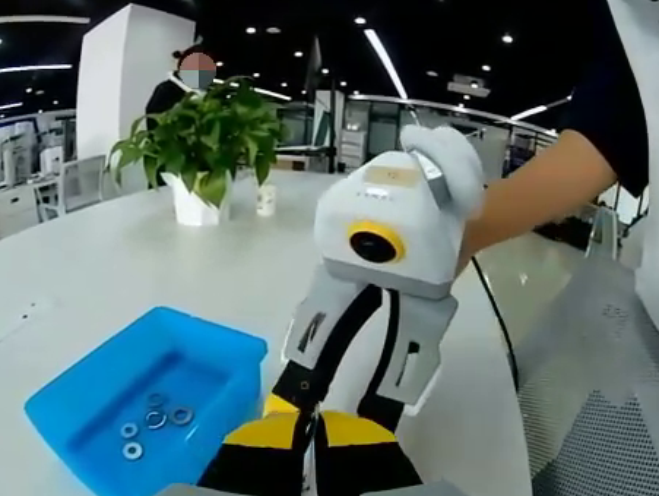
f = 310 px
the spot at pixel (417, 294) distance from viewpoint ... 0.162 m.
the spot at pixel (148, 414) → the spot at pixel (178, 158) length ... 0.491 m.
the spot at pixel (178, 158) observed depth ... 0.539 m.
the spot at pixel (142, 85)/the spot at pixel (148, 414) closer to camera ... The spot at pixel (148, 414).
